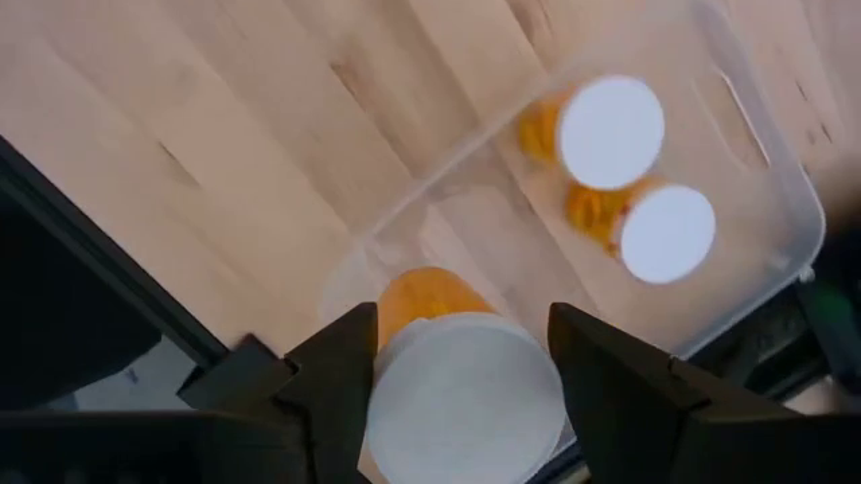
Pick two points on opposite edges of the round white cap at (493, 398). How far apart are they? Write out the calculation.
True size ≈ 4.1 cm
Endpoints: (371, 398), (563, 398)
Size in the image = 563 − 371 = 192 px
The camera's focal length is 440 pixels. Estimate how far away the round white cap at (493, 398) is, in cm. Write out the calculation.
Depth = focal length × true size ÷ size in the image = 440 × 4.1 ÷ 192 = 9.4 cm
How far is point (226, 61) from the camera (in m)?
0.210
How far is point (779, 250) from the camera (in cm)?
27.7
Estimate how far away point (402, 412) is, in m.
0.087
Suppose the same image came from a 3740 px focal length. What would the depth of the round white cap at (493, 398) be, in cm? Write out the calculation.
Depth = focal length × true size ÷ size in the image = 3740 × 4.1 ÷ 192 = 79.9 cm
